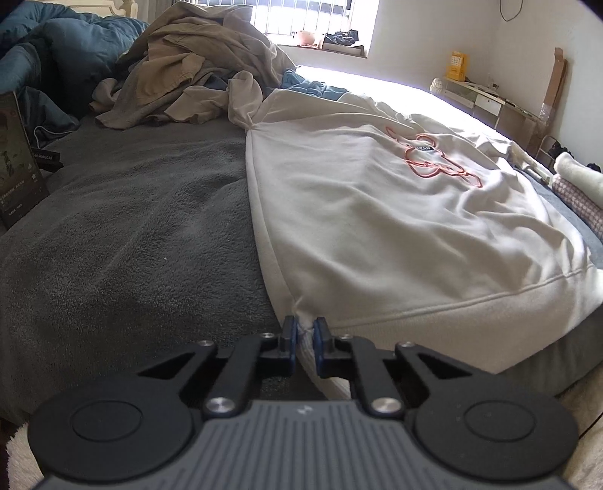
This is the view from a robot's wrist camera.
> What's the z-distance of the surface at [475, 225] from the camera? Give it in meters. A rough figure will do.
0.25 meters.
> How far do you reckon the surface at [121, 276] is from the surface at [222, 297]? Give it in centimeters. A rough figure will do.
8 centimeters.
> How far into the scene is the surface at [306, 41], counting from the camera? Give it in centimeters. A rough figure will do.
204 centimeters.
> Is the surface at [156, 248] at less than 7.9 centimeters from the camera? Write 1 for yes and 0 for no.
0
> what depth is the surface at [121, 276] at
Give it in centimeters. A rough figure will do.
17 centimeters.
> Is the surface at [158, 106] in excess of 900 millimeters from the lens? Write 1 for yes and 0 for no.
0
